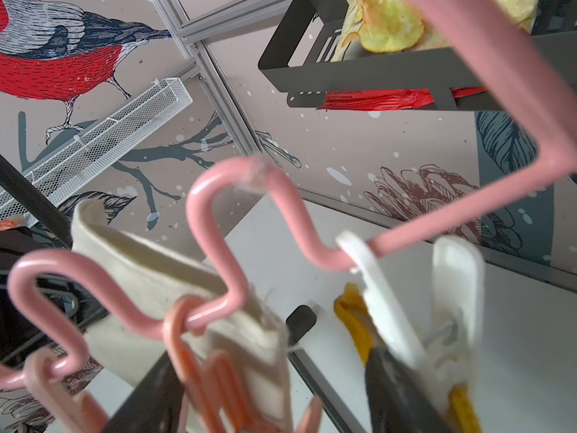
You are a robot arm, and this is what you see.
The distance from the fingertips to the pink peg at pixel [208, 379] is 1.9 cm.
